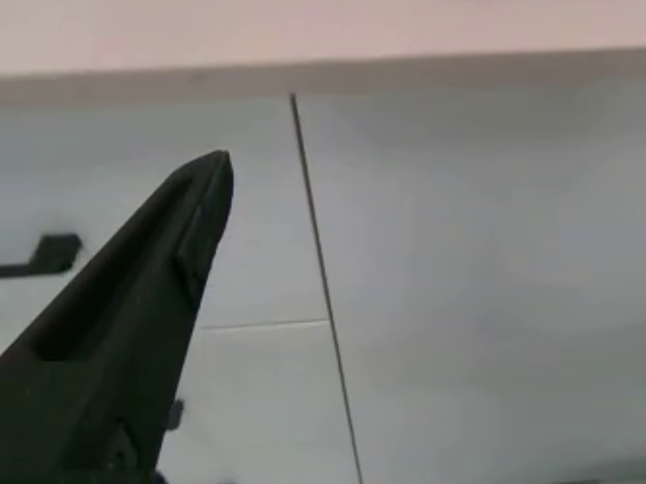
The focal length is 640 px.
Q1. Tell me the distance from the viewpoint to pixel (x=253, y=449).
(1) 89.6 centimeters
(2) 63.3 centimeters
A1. 2

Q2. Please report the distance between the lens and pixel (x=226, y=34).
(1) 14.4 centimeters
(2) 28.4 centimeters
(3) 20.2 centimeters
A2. 2

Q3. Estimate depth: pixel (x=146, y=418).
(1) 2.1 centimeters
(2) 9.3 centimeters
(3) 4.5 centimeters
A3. 2

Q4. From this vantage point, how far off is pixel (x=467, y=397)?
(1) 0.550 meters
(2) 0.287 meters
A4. 1

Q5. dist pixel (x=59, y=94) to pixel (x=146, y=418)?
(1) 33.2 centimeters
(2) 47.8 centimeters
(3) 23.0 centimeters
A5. 3

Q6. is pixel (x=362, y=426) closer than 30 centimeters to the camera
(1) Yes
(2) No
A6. 2

